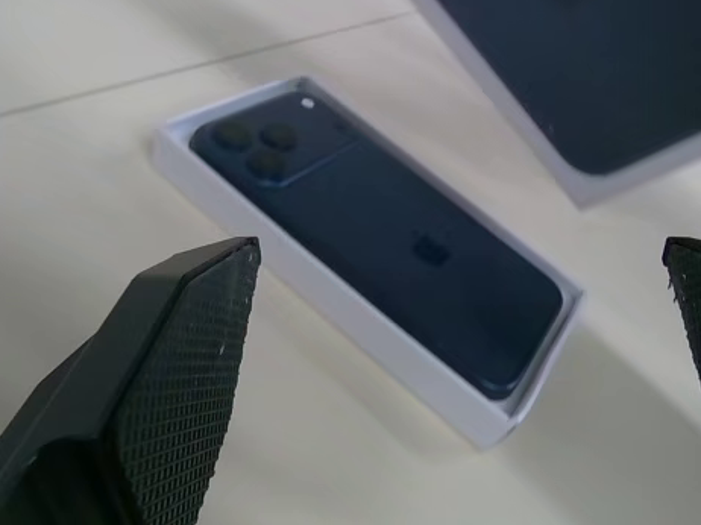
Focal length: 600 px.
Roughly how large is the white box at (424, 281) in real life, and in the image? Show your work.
True size ≈ 16.9 cm
Edge pixels: (214, 105), (543, 380)
Size in the image = √((543 − 214)² + (380 − 105)²) = 429 px
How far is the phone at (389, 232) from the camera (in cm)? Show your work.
True size ≈ 15.3 cm
Edge pixels: (241, 111), (536, 353)
Size in the image = √((536 − 241)² + (353 − 111)²) = 382 px
Distance from the camera = focal length × true size ÷ size in the image = 600 × 15.3 ÷ 382 = 24.0 cm
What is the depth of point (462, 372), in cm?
20.3
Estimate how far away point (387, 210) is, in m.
0.248
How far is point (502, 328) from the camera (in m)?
0.223
